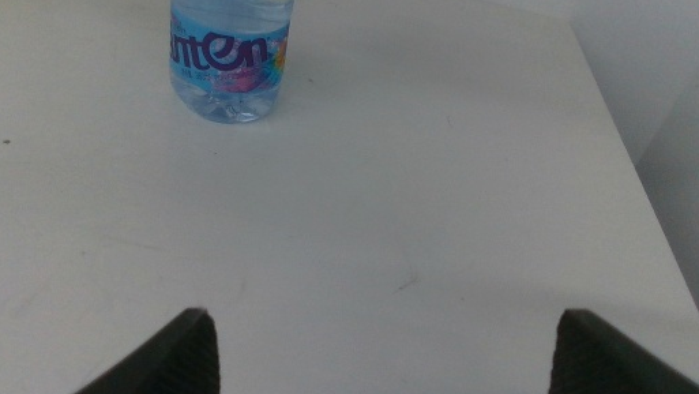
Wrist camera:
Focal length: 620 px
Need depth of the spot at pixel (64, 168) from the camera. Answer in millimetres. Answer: 313 millimetres
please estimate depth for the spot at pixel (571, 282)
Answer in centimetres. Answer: 33.2 centimetres
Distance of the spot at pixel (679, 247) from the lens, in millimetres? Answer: 584 millimetres
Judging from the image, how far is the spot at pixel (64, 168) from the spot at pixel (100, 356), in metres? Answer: 0.113 metres
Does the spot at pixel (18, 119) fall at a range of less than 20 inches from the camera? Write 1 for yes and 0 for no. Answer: 1
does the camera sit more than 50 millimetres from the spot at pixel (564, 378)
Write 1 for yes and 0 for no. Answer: 1
